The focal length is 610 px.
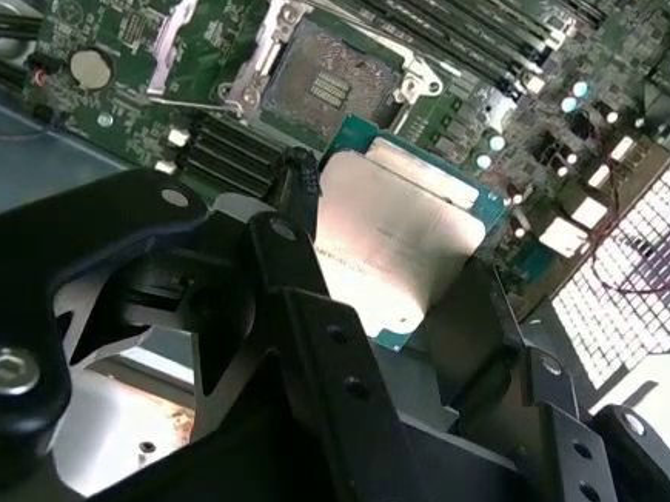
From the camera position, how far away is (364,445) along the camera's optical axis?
2.81 inches

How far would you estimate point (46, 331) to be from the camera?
0.232 ft

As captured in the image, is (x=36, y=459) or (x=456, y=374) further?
(x=456, y=374)

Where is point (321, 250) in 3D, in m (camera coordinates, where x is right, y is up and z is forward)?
(-0.003, 0.000, 0.157)

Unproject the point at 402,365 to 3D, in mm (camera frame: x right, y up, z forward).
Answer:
(37, -63, 330)

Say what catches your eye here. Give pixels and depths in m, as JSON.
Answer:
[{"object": "cpu", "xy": [402, 228], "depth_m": 0.154}]

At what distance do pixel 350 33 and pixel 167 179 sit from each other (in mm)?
224

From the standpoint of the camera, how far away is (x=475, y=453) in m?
0.093

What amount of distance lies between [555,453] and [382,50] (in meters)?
0.262

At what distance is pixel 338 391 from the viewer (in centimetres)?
7.8

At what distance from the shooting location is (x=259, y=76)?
0.319m

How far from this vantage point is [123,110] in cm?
33.5

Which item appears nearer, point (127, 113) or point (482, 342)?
point (482, 342)

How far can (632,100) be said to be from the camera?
32.8 centimetres

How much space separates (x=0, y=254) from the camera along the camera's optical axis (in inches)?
3.08

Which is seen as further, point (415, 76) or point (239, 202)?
point (415, 76)

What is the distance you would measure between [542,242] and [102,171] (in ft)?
0.798

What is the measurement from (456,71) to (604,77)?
0.079m
